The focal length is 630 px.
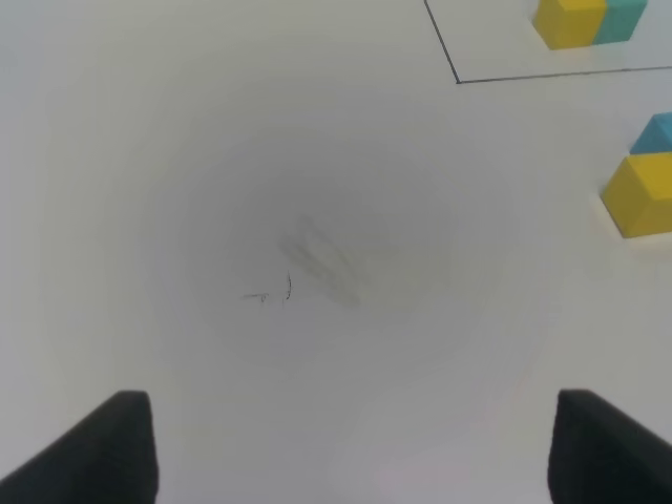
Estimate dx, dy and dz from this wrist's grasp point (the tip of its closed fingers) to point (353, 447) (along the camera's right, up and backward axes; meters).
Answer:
(0.003, -0.072, -0.218)

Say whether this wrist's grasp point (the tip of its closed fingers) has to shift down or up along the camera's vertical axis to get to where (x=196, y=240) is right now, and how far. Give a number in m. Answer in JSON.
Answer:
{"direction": "up", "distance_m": 0.040}

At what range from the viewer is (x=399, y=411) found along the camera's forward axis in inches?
13.99

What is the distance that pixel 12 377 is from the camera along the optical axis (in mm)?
352

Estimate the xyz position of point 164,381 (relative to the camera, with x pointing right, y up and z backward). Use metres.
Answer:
(-0.099, -0.070, -0.356)

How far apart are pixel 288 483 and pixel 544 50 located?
16.51 inches

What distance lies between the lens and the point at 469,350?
0.381 metres

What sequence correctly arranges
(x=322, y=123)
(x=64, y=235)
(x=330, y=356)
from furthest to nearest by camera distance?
(x=322, y=123), (x=64, y=235), (x=330, y=356)

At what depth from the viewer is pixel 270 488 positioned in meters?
0.327

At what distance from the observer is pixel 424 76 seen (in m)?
0.523

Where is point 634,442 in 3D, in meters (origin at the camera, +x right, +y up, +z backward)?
(0.045, -0.028, -0.098)

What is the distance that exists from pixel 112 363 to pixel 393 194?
213mm

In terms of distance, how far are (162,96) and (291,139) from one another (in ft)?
0.350

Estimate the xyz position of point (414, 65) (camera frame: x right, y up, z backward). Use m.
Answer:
(0.060, 0.158, -0.529)

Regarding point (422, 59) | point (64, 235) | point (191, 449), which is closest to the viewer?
point (191, 449)

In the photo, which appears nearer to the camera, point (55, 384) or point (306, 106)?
point (55, 384)

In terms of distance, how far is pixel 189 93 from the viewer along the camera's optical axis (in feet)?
1.612

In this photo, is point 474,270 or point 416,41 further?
point 416,41

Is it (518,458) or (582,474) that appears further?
(518,458)

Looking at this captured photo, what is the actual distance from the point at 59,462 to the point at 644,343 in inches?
14.76

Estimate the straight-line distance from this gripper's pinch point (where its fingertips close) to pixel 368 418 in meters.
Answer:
0.236

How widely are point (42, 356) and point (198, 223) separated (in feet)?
0.405

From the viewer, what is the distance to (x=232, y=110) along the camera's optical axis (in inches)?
19.05

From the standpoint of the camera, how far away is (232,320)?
38.1 cm

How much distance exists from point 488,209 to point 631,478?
362mm

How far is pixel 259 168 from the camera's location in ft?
1.486

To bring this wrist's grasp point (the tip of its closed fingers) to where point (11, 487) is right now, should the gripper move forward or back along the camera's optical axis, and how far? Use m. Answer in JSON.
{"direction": "back", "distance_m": 0.038}
